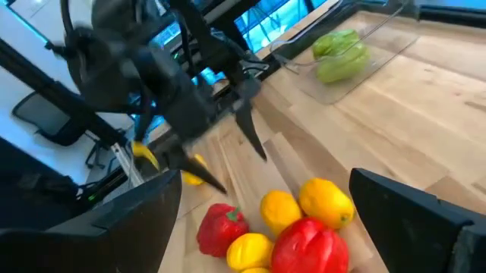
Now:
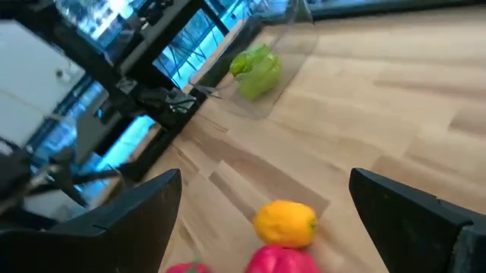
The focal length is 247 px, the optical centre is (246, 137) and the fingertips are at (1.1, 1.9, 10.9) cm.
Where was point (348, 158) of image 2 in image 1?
[408, 167]
